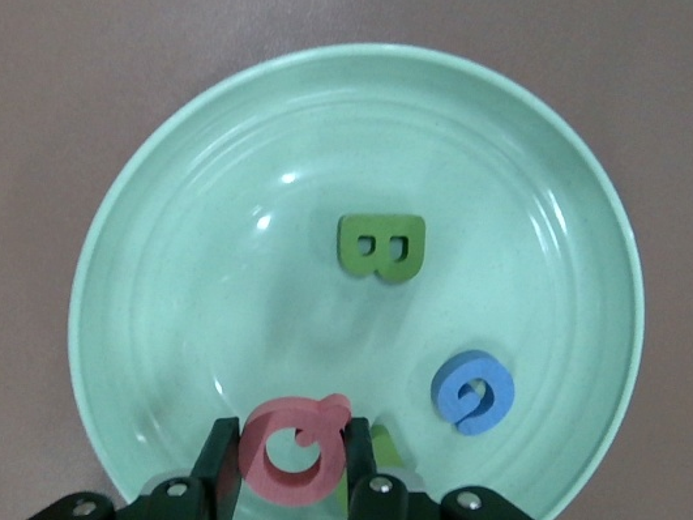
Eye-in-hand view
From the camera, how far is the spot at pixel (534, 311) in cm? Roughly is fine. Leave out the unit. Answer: 20
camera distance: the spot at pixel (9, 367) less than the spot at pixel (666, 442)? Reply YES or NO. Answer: YES
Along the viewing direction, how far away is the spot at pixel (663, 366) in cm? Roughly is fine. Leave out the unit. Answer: 22
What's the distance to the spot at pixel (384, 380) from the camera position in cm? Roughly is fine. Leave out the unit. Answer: 20
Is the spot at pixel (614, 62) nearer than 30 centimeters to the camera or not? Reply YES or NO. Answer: YES
